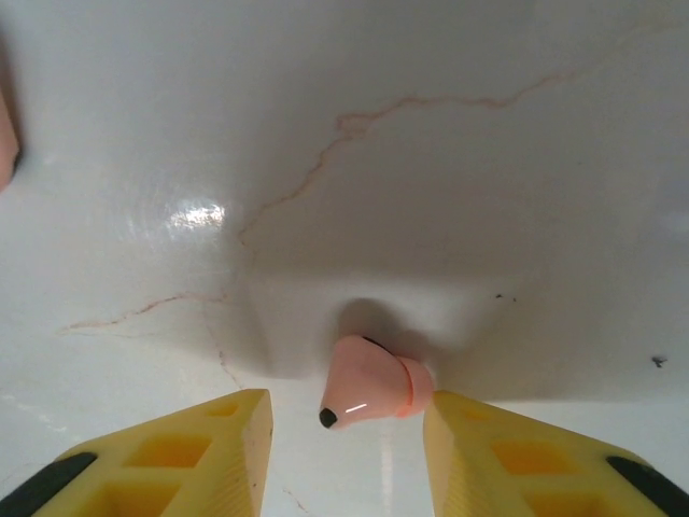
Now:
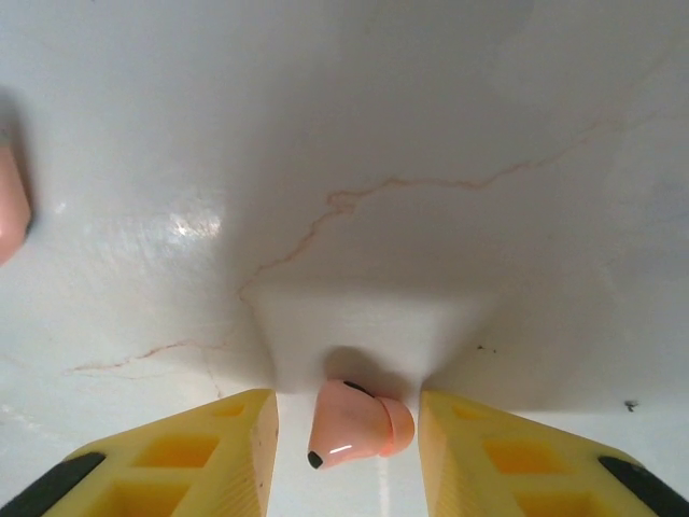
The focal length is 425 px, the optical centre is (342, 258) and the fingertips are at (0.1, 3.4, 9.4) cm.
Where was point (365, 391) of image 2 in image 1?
[384, 348]
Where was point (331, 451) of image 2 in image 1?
[345, 409]
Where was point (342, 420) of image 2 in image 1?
[359, 376]
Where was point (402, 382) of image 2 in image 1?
[422, 343]
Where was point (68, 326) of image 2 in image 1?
[61, 279]
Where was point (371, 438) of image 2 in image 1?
[389, 398]
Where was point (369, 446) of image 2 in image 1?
[386, 406]
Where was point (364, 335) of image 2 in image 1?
[382, 286]
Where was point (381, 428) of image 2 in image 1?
[400, 387]
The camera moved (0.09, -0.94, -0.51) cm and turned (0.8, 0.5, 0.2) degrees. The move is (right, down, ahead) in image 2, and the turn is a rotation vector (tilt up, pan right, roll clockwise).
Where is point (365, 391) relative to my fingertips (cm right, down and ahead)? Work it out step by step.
Match in image 1: (384, 348)
Lens distortion: small
Corrected for the turn = (384, 348) rotated by (-0.8, -0.5, -0.2) degrees = (381, 354)
Shift in y = 354 − 391 = -37 px
Pixels from centre = 354 − 258 = 96 px
Depth = (focal length × move down − pixels from centre × move ahead) ÷ shift = (425 × (-0.94) − 96 × (-0.51)) ÷ (-37) = (-399.5 − (-48.96)) ÷ (-37) = -350.54 ÷ (-37) = 9.5 cm
Right of the camera = (x − centre x) × depth ÷ focal length = (365 − 342) × 9.5 ÷ 425 = 0.5 cm
Down from the camera = (y − centre y) × depth ÷ focal length = (391 − 258) × 9.5 ÷ 425 = 3.0 cm
From the fingertips = (right, down, depth) − fingertips = (0.5, 3.0, 9.5) − (0.1, 3.4, 9.4) = (0.4, -0.4, 0.1) cm
Between the fingers? yes
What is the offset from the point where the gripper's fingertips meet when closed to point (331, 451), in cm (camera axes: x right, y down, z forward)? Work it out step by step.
Match in image 1: (345, 409)
Lens distortion: small
Corrected for the turn = (345, 409) rotated by (-0.8, -0.5, -0.2) degrees = (342, 416)
Shift in y = 416 − 451 = -35 px
Pixels from centre = 416 − 258 = 158 px
Depth = (focal length × move down − pixels from centre × move ahead) ÷ shift = (425 × (-0.94) − 158 × (-0.51)) ÷ (-35) = (-399.5 − (-80.58)) ÷ (-35) = -318.92 ÷ (-35) = 9.1 cm
Right of the camera = (x − centre x) × depth ÷ focal length = (331 − 342) × 9.1 ÷ 425 = -0.2 cm
Down from the camera = (y − centre y) × depth ÷ focal length = (451 − 258) × 9.1 ÷ 425 = 4.1 cm
From the fingertips = (right, down, depth) − fingertips = (-0.2, 4.1, 9.1) − (0.1, 3.4, 9.4) = (-0.3, 0.7, -0.3) cm
Between the fingers? yes
